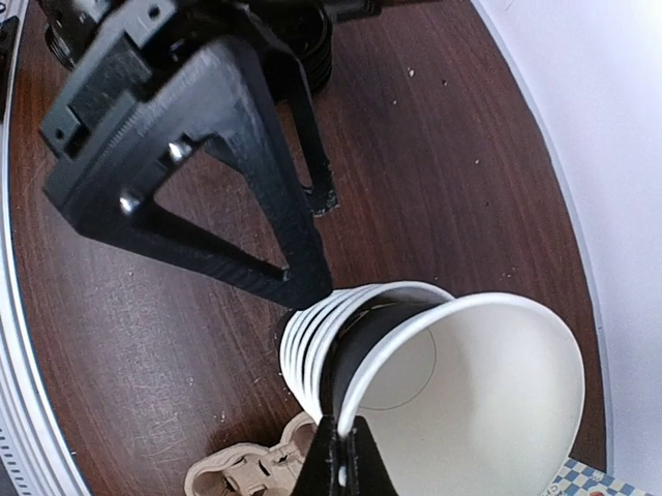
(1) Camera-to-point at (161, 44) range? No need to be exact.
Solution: Approximately 7 centimetres.
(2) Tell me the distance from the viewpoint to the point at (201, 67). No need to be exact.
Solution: Approximately 6 centimetres.
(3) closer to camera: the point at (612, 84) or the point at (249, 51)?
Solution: The point at (249, 51).
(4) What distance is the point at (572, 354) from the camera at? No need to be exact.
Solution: Approximately 9 centimetres.
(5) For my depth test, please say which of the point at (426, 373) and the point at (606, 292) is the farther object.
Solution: The point at (606, 292).
